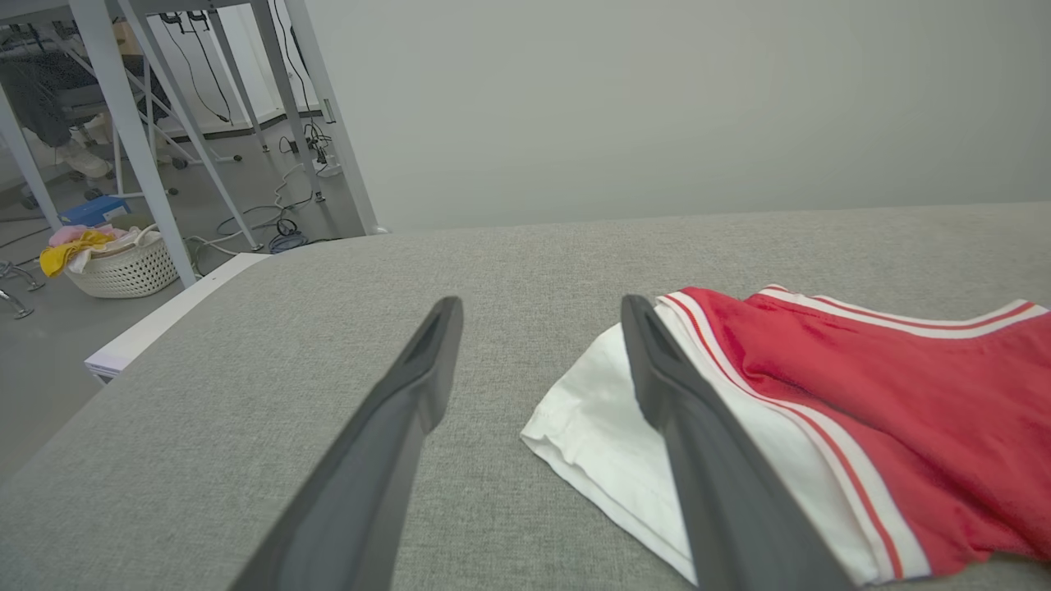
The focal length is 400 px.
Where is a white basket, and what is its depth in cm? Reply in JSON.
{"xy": [129, 273], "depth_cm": 101.1}
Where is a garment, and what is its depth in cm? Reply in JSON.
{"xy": [888, 405], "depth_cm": 16.4}
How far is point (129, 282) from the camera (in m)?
1.021
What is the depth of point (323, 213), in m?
1.447
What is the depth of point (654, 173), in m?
0.600
